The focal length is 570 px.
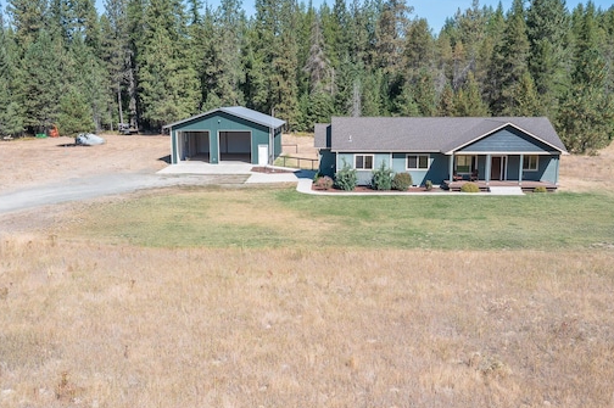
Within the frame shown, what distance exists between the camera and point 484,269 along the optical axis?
16430mm

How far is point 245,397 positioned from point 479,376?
3.86m

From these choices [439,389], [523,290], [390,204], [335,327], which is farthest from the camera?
[390,204]

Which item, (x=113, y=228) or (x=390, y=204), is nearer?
(x=113, y=228)

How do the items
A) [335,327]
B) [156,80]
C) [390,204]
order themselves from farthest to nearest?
[156,80] → [390,204] → [335,327]

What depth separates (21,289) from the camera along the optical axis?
14708 mm

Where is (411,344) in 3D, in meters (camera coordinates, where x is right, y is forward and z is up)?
(2.00, 10.84, -2.69)

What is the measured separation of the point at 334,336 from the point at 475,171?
27.0m

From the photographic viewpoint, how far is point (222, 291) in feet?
47.1

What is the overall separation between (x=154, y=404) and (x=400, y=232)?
16021 millimetres

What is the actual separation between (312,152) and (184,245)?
35037 millimetres

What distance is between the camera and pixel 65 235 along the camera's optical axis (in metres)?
22.2

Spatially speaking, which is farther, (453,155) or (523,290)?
(453,155)

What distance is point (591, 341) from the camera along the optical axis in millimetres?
10847

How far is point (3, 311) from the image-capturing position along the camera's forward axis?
12965 mm

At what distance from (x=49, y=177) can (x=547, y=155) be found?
32.2 meters

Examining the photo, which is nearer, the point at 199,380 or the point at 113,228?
the point at 199,380

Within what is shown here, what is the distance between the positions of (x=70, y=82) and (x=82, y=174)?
124ft

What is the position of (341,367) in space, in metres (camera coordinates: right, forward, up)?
(0.61, 9.87, -2.85)

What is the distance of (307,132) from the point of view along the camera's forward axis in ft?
254

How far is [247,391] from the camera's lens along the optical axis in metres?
9.02

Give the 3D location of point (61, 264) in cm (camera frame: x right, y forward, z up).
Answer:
(-732, 1711, -182)

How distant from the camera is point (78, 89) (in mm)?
72807
